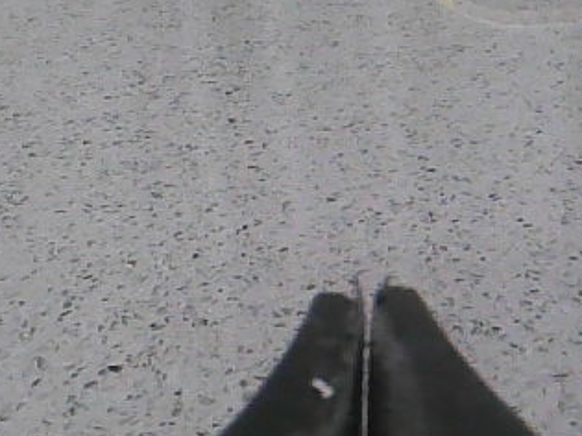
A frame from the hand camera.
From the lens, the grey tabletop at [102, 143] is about 30.7 centimeters away.
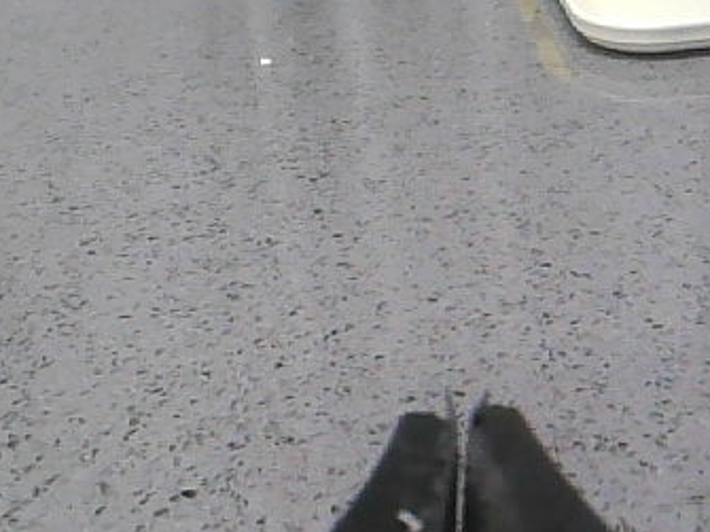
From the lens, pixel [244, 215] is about 31.9 centimeters away.
